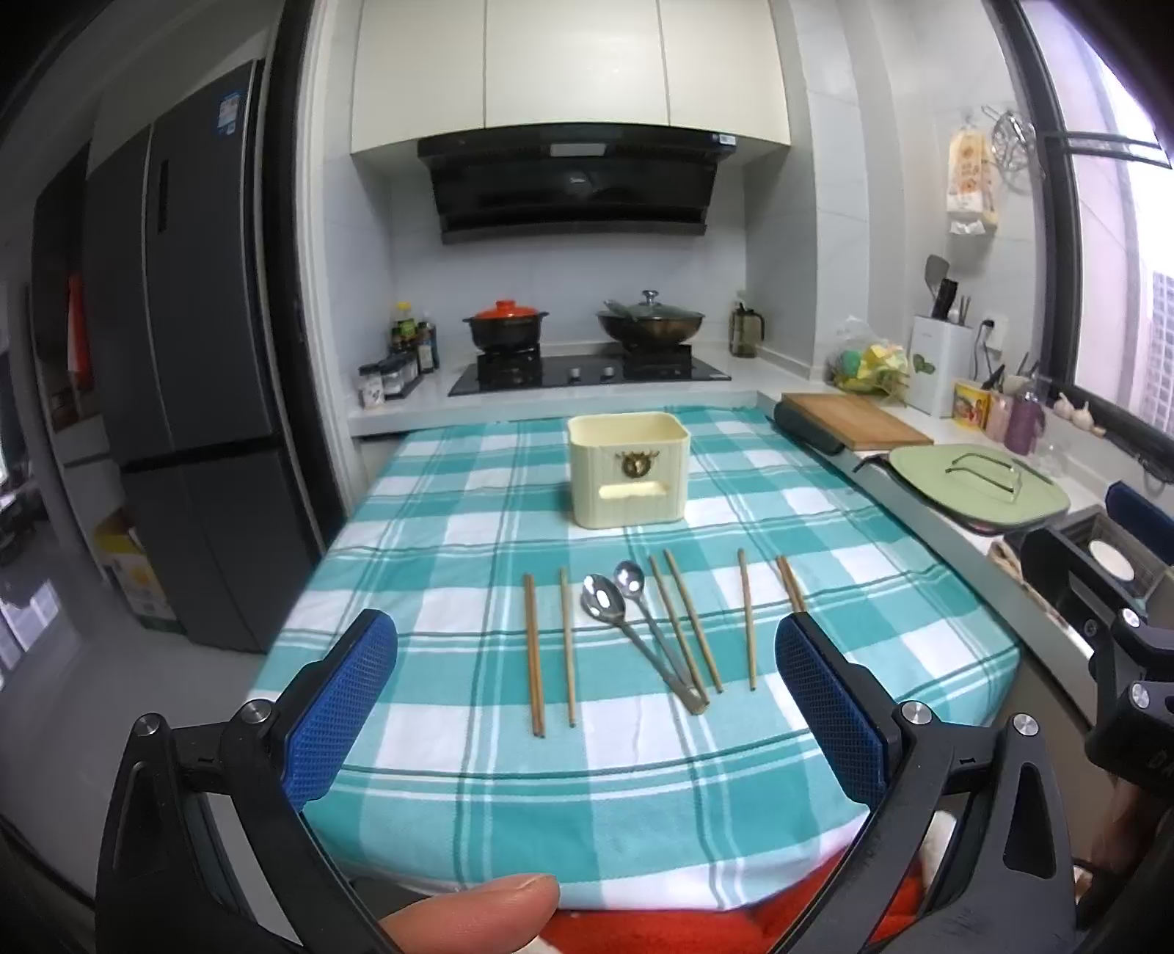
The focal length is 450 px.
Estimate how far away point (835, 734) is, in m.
0.07
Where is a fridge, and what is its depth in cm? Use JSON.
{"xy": [213, 385], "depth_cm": 86.5}
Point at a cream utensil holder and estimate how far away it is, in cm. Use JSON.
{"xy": [629, 461], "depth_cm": 59.1}
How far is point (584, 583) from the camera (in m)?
0.49
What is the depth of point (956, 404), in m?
0.85
